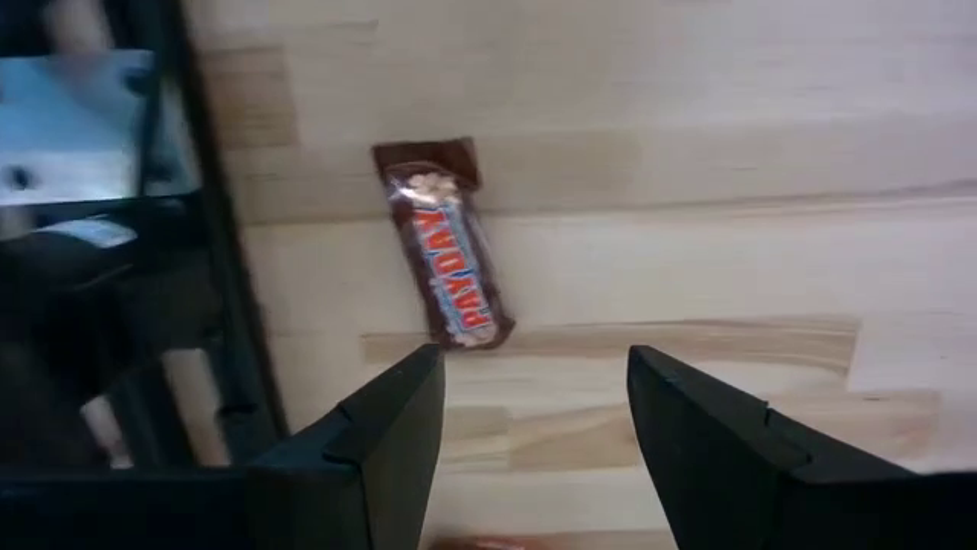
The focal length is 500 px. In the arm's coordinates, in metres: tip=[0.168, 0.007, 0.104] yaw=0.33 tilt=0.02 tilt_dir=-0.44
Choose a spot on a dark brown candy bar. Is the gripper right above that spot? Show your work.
Dark brown candy bar: pixel (444, 243)
Spot straight below the gripper: (513, 229)
Gap right in the image ≈ -0.027 m
Gap up in the image ≈ 0.001 m
Image right, in the arm's axes = (cos(yaw), sin(yaw)) = (cos(0.33), sin(0.33)) = (0.946, 0.324)
Image up, in the arm's axes = (-sin(yaw), cos(yaw)) = (-0.324, 0.946)
Move = gap right × image right + gap up × image up = -0.027 × (0.946, 0.324) + 0.001 × (-0.324, 0.946) = (-0.026, -0.008) m
Goal = tip + move = (0.168, 0.007) + (-0.026, -0.008) = (0.142, -0.001) m
Length of the move = √((-0.026)² + (-0.008)²) = 0.027 m
Lined up (within 0.02 m)? 0.027 ≥ 0.02, so no
